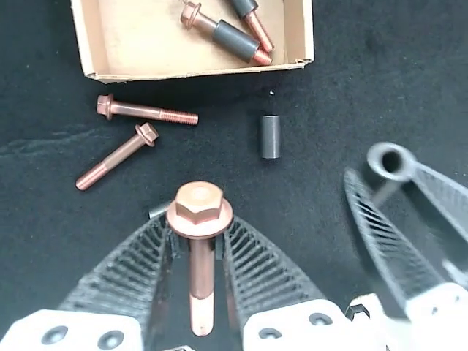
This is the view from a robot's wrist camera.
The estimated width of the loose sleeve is 0.015 metres.
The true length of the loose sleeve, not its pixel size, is 0.034 metres.
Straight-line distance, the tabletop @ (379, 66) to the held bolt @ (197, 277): 0.230 metres.
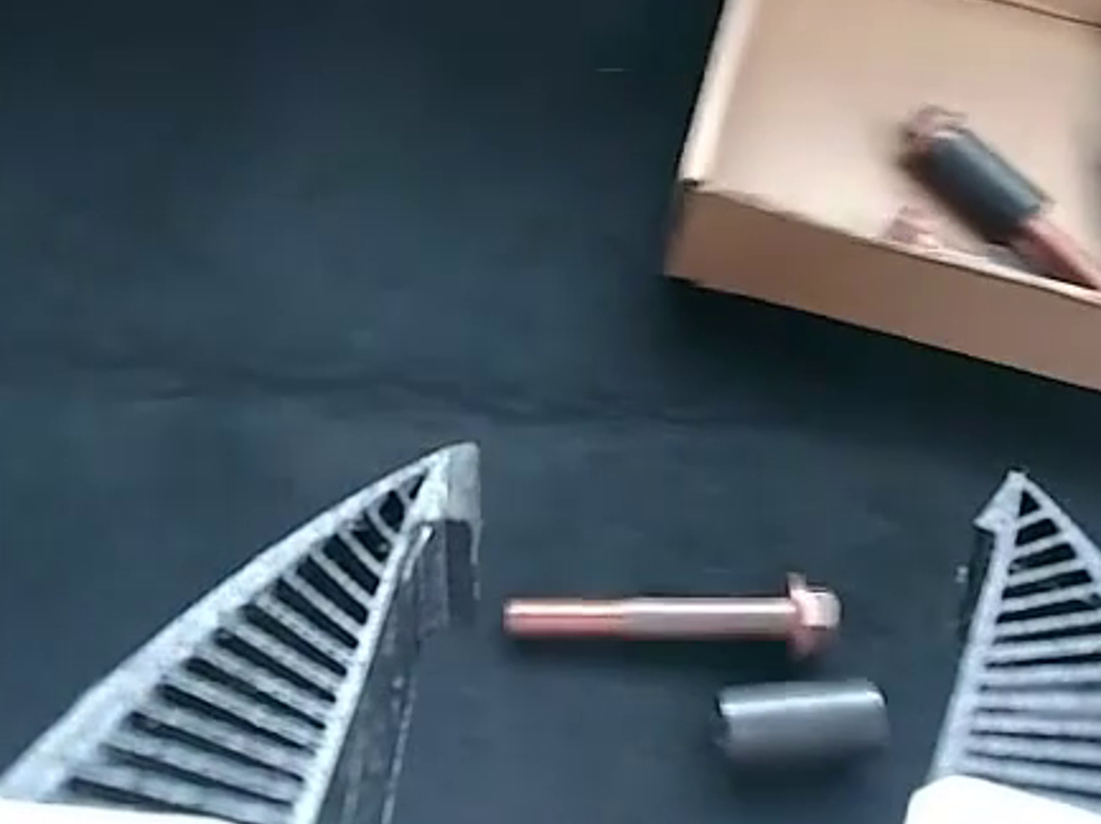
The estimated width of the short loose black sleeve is 0.016 metres.
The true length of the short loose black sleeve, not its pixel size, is 0.035 metres.
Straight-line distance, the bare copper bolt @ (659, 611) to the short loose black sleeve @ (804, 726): 0.039 metres.
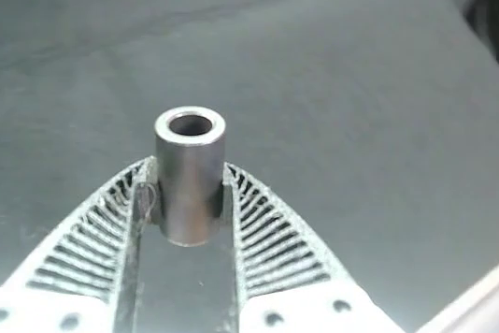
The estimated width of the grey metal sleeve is 0.019 metres.
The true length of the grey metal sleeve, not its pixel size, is 0.043 metres.
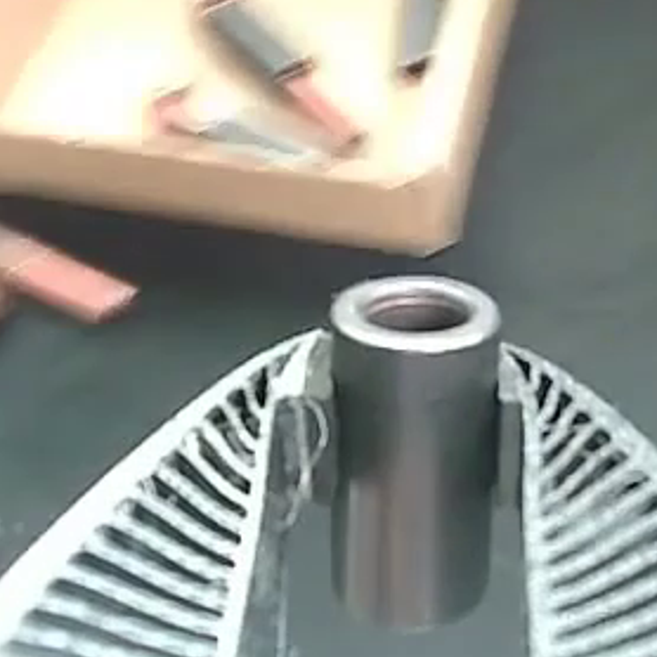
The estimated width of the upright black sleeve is 0.019 metres.
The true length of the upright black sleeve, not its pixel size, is 0.041 metres.
